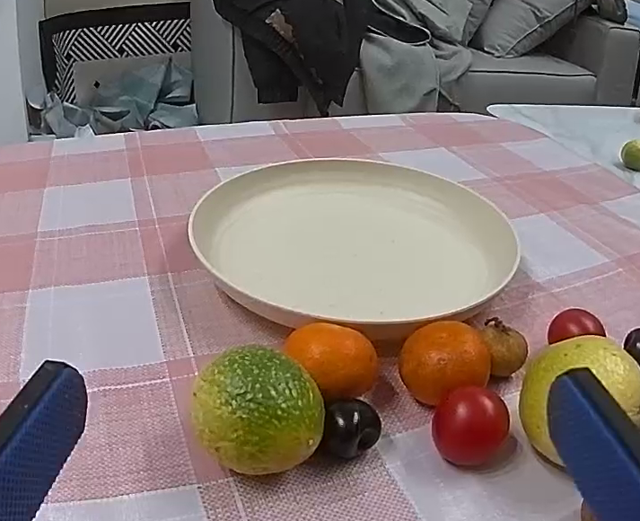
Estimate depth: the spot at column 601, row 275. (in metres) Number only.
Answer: 0.345
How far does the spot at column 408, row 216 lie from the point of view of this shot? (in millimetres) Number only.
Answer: 391
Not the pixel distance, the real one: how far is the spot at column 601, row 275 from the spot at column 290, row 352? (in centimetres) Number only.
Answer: 23.7
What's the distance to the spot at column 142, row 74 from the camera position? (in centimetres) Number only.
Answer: 173.0
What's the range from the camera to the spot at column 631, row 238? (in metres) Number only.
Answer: 0.395
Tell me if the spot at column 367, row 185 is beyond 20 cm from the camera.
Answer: yes
